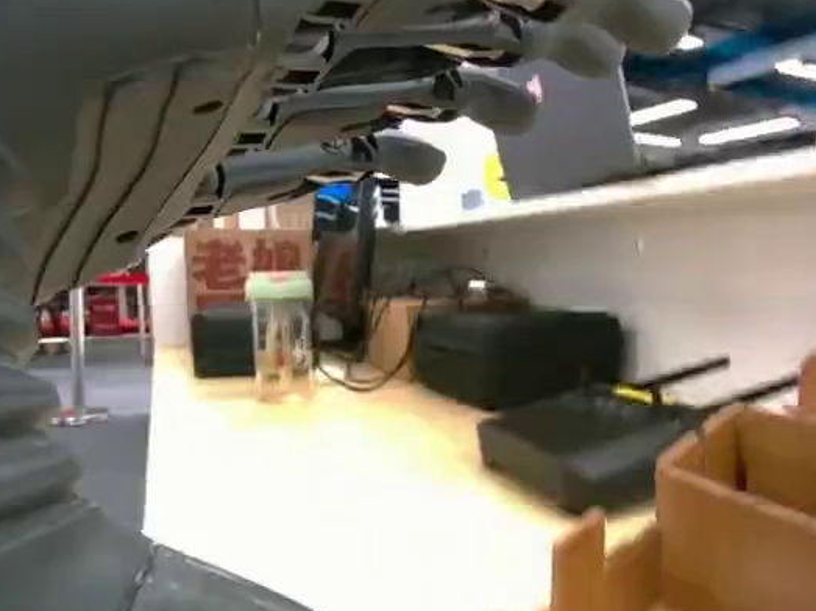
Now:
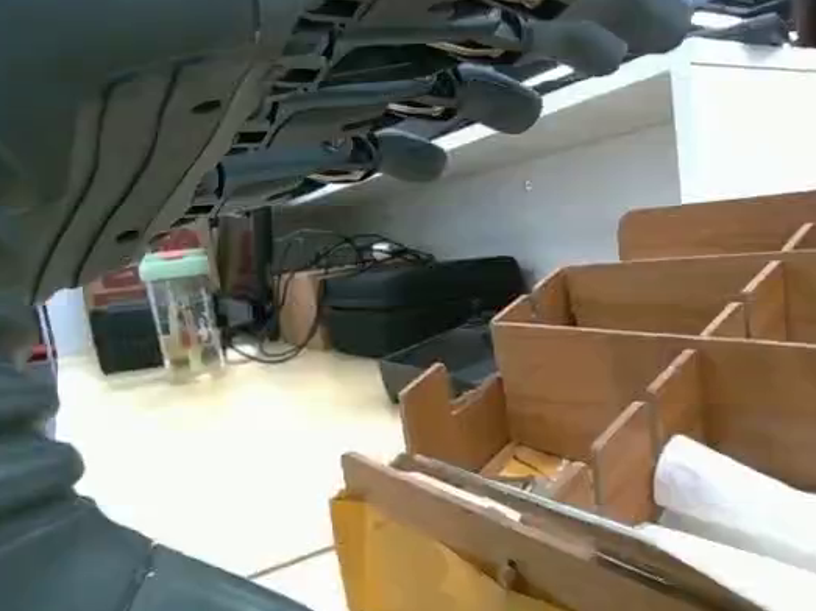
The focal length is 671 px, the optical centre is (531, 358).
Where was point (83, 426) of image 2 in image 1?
[169, 436]
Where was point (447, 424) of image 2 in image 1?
[597, 582]
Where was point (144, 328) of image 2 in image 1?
[240, 338]
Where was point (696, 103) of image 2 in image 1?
out of view
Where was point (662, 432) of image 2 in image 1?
out of view
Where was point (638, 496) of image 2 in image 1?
out of view
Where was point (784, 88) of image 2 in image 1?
out of view
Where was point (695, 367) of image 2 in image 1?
out of view
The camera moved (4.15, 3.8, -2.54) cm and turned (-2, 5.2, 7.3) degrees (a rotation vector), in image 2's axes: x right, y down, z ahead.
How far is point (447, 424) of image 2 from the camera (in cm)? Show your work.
Match in image 1: (597, 582)
Lens distortion: small
Without the rotation = (597, 582) rotated by (2, -5.2, -7.3) degrees = (562, 549)
Parallax in y = 549 - 424 = 125 px
Pixels from centre = 549 - 358 = 191 px
Depth = (focal length * move down - pixels from centre * move ahead) / parallax = (671 * 3.8 - 191 * (-2.54)) / 125 = (2549.8 - (-485.14)) / 125 = 3034.94 / 125 = 24.3 cm
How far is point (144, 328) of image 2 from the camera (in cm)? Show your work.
Match in image 1: (240, 338)
Lens distortion: small
Without the rotation = (240, 338) rotated by (2, -5.2, -7.3) degrees = (163, 356)
Parallax in y = 356 - 328 = 28 px
Pixels from centre = 356 - 358 = -2 px
Depth = (focal length * move down - pixels from centre * move ahead) / parallax = (671 * 3.8 - (-2) * (-2.54)) / 28 = (2549.8 - 5.08) / 28 = 2544.72 / 28 = 90.9 cm
